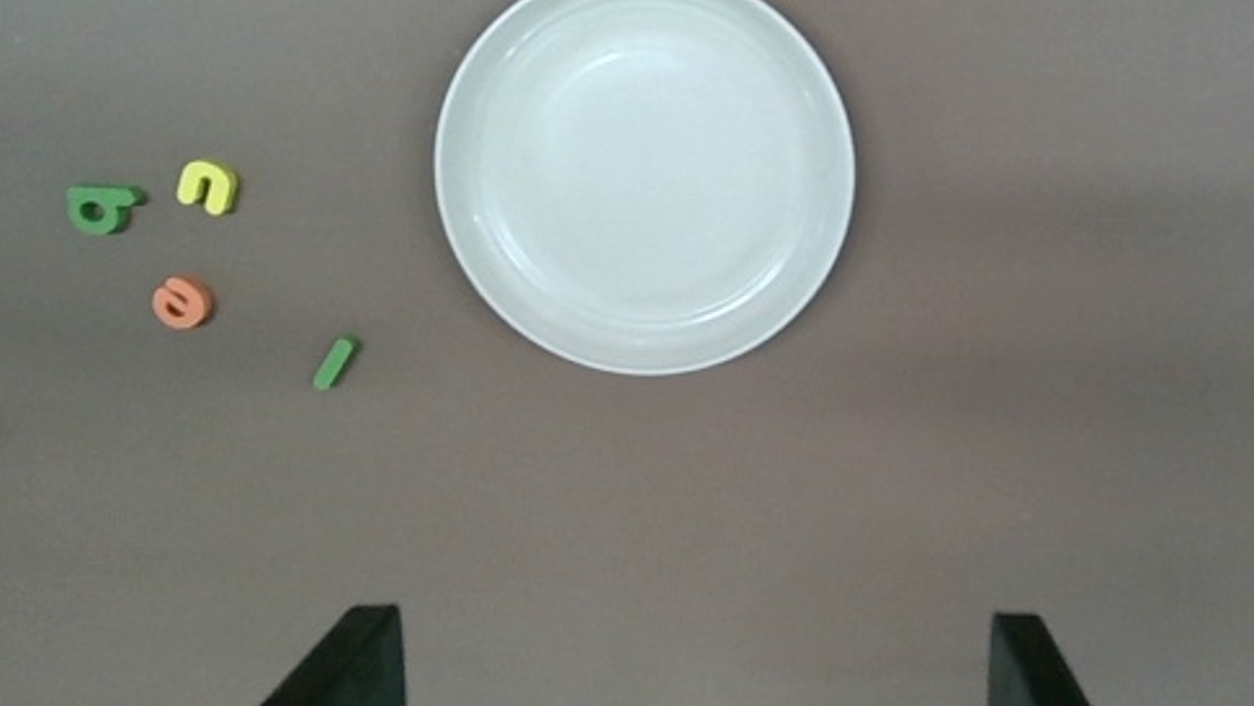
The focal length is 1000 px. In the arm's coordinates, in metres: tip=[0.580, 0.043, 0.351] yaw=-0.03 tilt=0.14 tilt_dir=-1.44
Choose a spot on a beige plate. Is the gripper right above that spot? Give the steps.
Beige plate: at (642, 166)
Where the gripper would land: (726, 218)
Offset right in the picture ~ -0.041 m
Offset up in the picture ~ 0.027 m
Picture right, in the arm's axes = (cos(yaw), sin(yaw)) = (cos(-0.03), sin(-0.03)) = (1.000, -0.030)
Picture up, in the arm's axes = (-sin(yaw), cos(yaw)) = (0.030, 1.000)
Move = offset right * picture right + offset up * picture up = -0.041 * (1.000, -0.030) + 0.027 * (0.030, 1.000) = (-0.040, 0.028) m
Target = tip + move = (0.580, 0.043) + (-0.040, 0.028) = (0.540, 0.071) m
Length of the move = sqrt((-0.040)**2 + 0.028**2) = 0.049 m
Lined up (within 0.02 m)? 0.049 >= 0.02, so no
